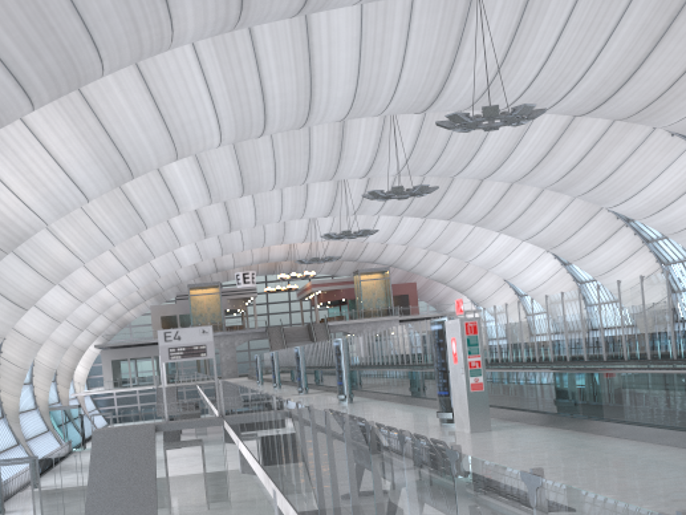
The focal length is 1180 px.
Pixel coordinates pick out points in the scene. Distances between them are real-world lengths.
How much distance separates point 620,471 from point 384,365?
29.1 metres

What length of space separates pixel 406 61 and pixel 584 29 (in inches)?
276

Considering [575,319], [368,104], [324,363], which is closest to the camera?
[575,319]

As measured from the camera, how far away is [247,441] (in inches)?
760

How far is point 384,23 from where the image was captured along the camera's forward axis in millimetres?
44939

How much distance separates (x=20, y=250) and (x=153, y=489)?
3700 centimetres

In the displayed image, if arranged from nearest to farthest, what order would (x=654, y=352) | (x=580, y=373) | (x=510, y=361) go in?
(x=580, y=373), (x=654, y=352), (x=510, y=361)

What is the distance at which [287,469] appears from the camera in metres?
11.5

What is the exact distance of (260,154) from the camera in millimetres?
64356

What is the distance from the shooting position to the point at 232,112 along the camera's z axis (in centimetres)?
4766

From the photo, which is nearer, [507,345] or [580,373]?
[580,373]

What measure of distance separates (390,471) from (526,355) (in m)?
19.7

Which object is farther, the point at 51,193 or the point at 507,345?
the point at 51,193

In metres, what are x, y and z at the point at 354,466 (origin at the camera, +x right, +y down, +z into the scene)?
(0.07, 1.20, 6.68)

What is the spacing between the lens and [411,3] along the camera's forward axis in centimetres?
4426

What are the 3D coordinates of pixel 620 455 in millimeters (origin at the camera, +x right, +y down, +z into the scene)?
(3113, 2228, 13133)

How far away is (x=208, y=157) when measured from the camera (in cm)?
6325

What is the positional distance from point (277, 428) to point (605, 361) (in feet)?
28.4

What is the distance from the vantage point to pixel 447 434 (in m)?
18.6

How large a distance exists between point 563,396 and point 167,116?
3114 centimetres

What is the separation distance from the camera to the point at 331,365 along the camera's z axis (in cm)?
5788

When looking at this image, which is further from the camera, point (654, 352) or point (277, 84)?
point (277, 84)

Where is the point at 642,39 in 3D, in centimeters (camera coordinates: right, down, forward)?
(1186, -860, 4741)
